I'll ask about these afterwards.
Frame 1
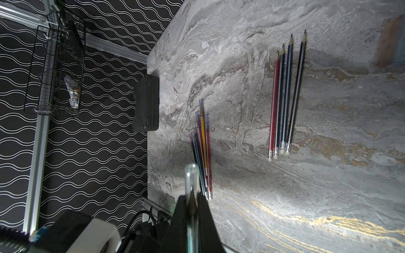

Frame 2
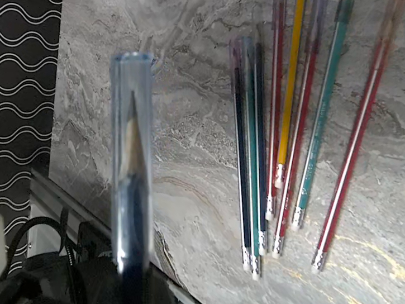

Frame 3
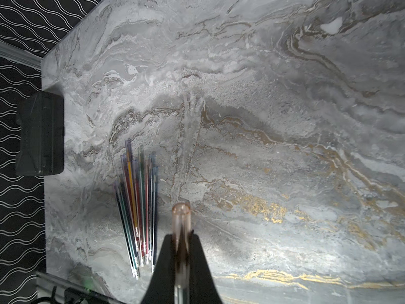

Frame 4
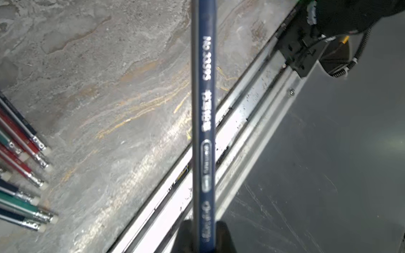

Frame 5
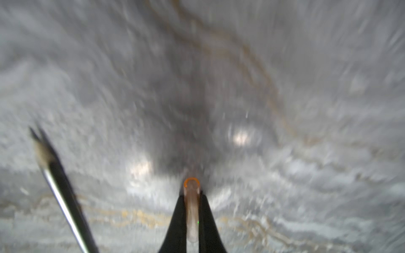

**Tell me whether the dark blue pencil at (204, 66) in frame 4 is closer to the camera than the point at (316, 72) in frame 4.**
yes

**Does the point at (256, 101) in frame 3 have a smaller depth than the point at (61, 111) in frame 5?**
no

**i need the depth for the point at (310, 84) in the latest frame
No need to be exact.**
6 cm

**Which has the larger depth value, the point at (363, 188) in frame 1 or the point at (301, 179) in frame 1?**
the point at (301, 179) in frame 1

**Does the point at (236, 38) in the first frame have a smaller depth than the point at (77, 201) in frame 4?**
no

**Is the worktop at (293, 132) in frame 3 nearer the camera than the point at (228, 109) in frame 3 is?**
yes

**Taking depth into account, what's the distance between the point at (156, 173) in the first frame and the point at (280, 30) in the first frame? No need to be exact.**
61 cm

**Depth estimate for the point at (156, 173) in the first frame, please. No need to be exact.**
62 cm

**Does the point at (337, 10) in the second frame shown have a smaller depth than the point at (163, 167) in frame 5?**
no

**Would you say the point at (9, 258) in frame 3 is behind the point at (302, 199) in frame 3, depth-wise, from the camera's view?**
yes

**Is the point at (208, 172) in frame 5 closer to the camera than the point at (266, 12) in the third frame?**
yes

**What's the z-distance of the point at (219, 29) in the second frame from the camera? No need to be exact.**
36 cm

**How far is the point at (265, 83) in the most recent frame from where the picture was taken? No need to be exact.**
6 cm

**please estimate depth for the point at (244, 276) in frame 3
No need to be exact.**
26 cm

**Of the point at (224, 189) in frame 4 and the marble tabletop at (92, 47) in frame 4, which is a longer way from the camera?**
the point at (224, 189) in frame 4

